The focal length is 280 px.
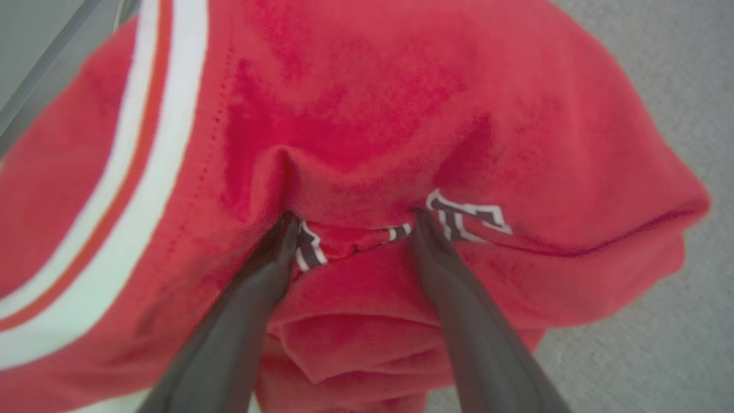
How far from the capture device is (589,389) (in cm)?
10.4

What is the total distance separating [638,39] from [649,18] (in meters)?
0.010

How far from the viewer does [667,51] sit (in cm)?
9.6

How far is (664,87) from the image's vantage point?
9.7 cm

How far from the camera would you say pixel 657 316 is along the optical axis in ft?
0.340

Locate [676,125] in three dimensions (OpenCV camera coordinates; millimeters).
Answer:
(117, -27, 98)

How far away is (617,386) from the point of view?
4.14 inches

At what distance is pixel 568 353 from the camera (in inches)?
4.01

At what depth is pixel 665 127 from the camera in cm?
9.8

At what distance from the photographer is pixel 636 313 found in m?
0.103

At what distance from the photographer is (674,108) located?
9.8 cm

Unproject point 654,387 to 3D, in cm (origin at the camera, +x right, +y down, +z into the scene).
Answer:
(12.1, 7.9, 10.7)

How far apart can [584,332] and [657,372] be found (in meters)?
0.044

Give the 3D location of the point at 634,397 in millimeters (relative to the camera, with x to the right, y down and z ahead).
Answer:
(111, 83, 106)
